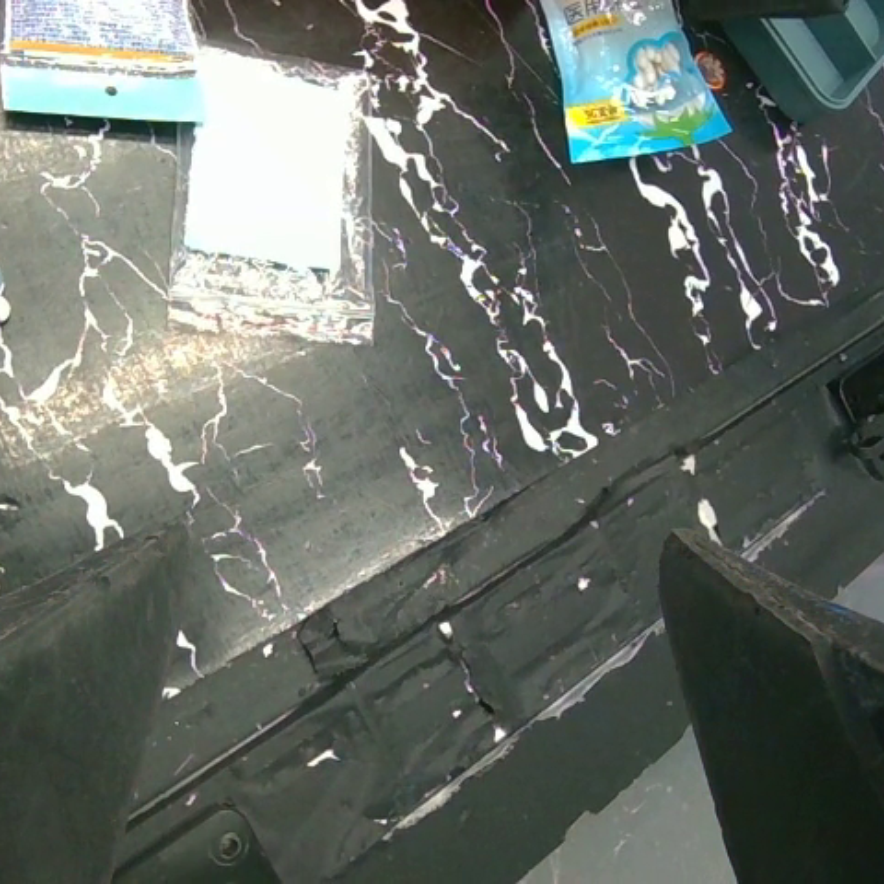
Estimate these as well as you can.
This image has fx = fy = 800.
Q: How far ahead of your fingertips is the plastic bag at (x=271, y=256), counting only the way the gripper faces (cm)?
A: 20.6 cm
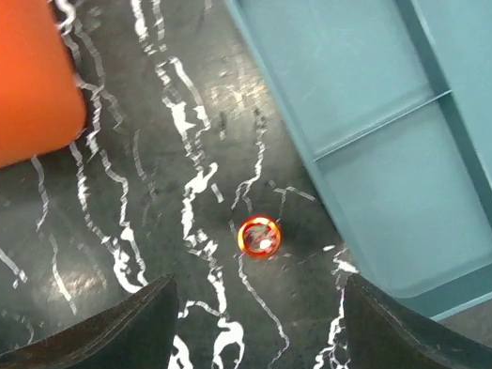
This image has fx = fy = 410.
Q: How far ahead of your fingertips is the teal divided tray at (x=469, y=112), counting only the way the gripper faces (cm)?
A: 10.4 cm
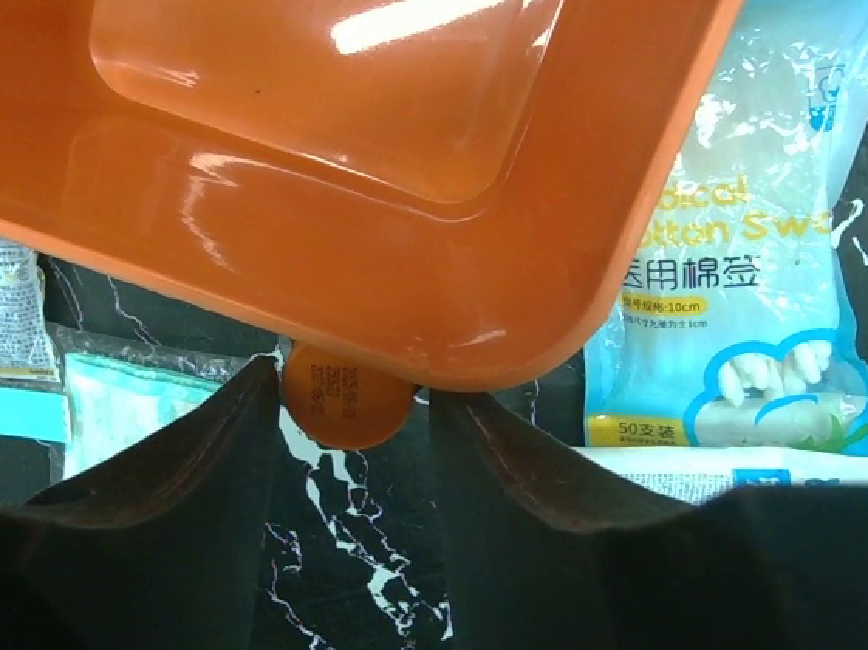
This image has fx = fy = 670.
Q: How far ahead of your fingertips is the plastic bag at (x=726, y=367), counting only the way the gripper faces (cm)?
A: 3.2 cm
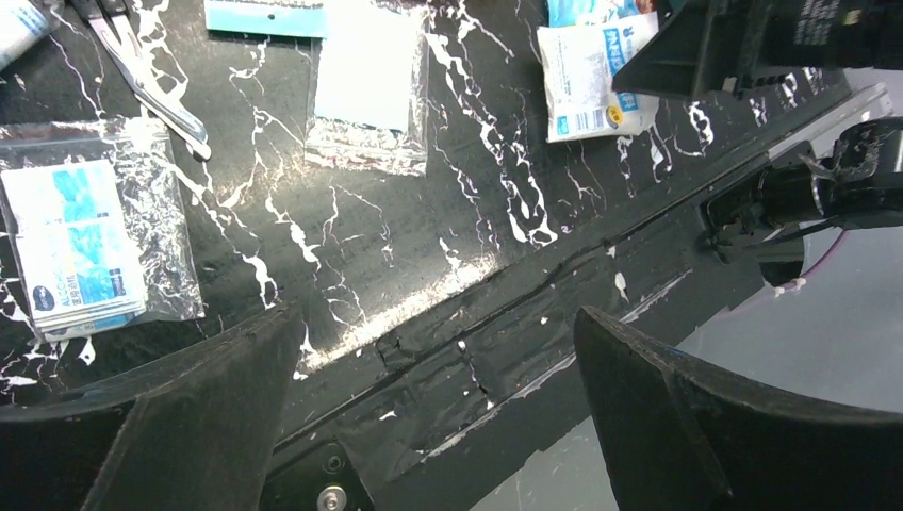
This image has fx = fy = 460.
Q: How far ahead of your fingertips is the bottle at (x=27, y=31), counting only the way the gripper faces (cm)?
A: 17.2 cm
